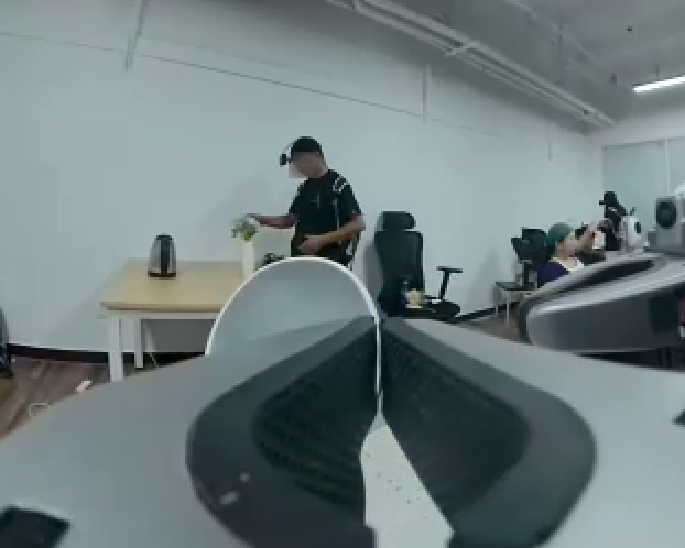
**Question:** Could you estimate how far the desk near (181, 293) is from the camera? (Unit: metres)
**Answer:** 1.528 m or so.

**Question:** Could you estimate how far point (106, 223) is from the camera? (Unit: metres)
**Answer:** 1.973 m or so.

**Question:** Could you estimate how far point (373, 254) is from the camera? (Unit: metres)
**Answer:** 2.921 m or so.

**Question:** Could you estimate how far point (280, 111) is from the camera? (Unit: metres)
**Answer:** 2.325 m or so.

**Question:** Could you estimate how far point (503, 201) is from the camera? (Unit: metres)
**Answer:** 3.655 m or so.

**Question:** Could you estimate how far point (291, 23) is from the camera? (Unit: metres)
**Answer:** 2.176 m or so.

